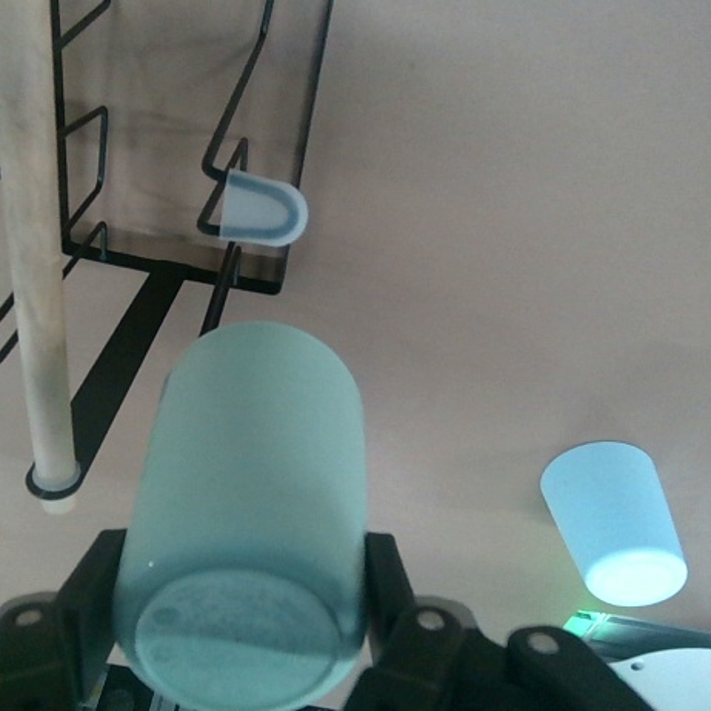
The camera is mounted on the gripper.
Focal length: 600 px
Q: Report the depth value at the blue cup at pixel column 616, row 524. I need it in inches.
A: Approximately 14.2 inches
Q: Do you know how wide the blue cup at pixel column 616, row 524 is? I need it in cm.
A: Approximately 6.7 centimetres
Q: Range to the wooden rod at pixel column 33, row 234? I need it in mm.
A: Approximately 151 millimetres
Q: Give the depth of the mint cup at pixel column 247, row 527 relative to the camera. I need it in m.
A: Approximately 0.121 metres
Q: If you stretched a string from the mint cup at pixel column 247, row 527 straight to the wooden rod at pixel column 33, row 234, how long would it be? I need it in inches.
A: Approximately 3.6 inches
